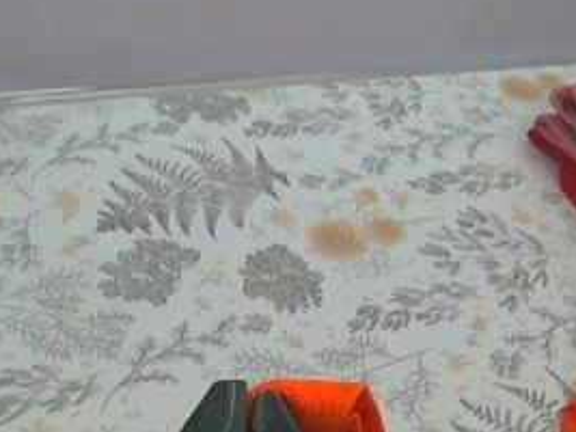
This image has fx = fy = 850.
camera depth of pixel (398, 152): 70.5 centimetres.
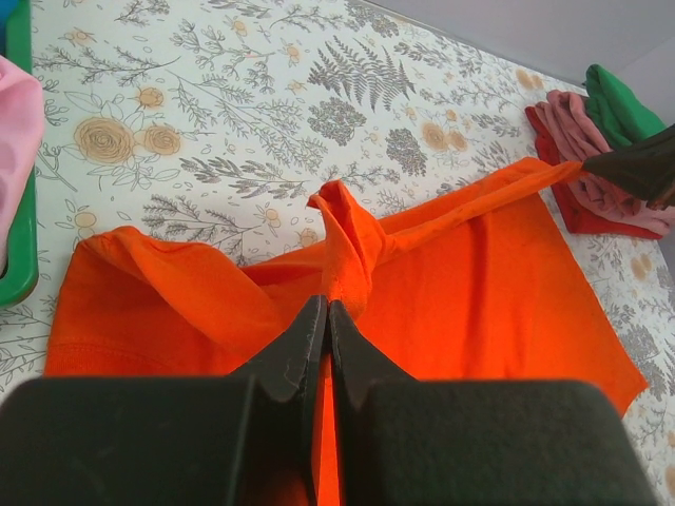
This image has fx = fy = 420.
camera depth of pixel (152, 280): 24.9 centimetres.
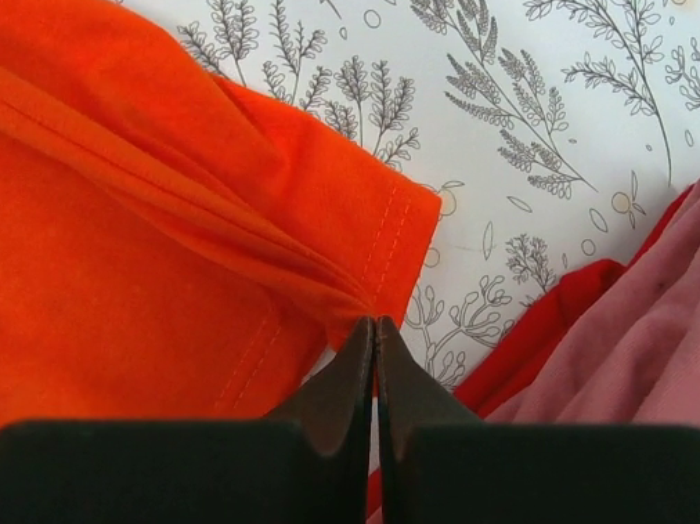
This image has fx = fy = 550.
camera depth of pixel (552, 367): 16.2 centimetres.
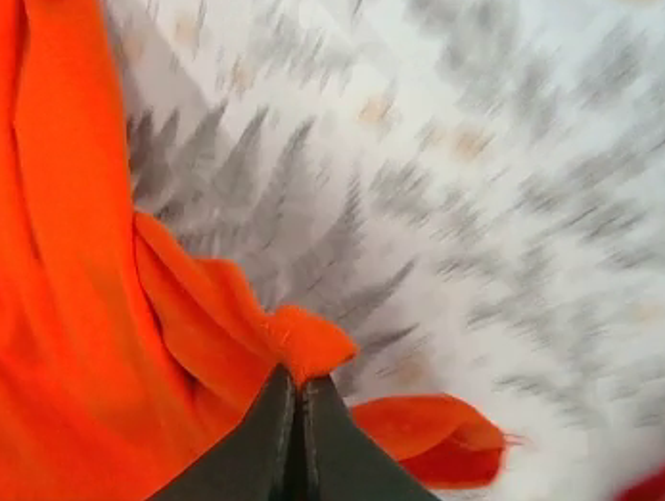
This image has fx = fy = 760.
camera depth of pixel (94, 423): 29.1 centimetres.
